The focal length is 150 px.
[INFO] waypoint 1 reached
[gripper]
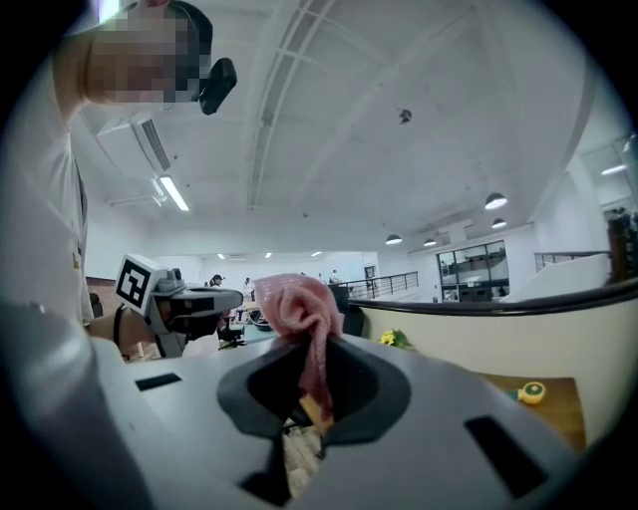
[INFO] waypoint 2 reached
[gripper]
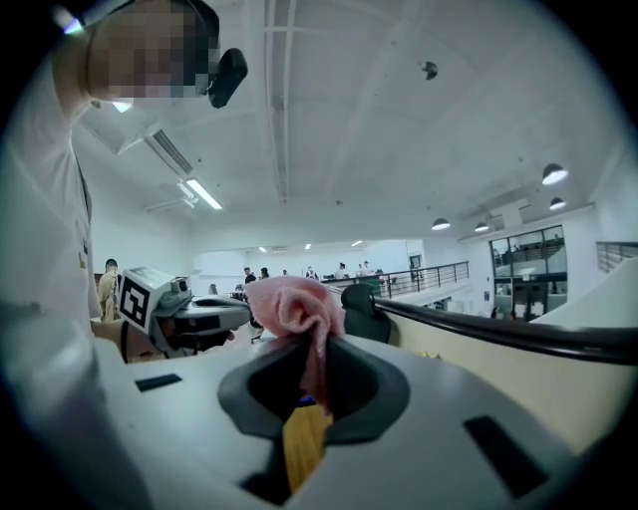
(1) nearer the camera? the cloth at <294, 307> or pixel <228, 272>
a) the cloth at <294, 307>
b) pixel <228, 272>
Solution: a
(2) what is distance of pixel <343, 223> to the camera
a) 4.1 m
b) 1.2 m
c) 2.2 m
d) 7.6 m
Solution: a
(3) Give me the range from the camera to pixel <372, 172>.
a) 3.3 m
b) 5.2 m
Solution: a
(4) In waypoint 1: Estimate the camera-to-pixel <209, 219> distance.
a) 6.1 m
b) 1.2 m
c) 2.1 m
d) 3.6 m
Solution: d
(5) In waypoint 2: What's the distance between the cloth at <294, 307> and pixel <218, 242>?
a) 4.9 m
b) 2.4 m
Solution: a
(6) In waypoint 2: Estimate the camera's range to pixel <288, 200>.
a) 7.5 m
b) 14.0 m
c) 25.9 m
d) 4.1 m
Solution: d
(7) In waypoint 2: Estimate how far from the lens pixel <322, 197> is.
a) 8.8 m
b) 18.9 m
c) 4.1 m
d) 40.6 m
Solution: c
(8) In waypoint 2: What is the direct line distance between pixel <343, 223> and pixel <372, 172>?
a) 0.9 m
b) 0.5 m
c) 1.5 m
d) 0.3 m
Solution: c
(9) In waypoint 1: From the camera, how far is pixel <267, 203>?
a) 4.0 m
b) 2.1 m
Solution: a
